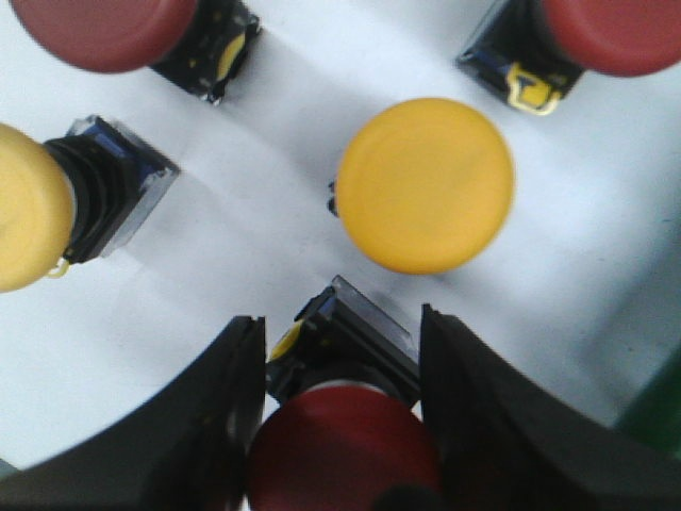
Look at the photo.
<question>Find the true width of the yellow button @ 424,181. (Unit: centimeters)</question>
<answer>It's about 3.8cm across.</answer>
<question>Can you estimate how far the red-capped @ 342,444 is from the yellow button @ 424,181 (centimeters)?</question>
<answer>5.4cm or so.</answer>
